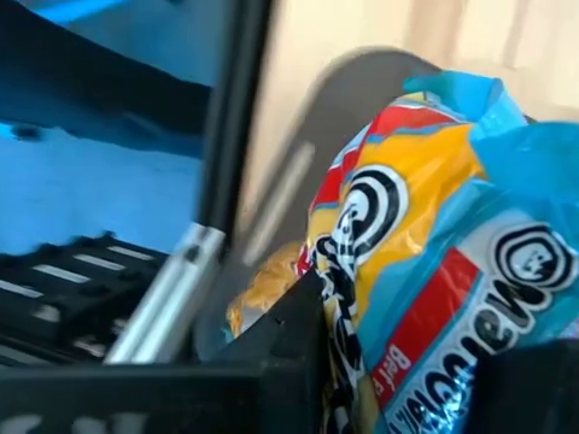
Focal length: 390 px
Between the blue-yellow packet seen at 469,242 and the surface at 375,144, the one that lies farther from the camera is the surface at 375,144.
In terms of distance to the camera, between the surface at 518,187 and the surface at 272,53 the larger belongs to the surface at 272,53.
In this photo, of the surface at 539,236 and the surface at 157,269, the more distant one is the surface at 157,269.
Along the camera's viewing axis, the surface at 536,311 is 61mm out.
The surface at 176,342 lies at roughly 202mm from the camera.
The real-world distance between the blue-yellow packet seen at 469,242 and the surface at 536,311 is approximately 15mm.
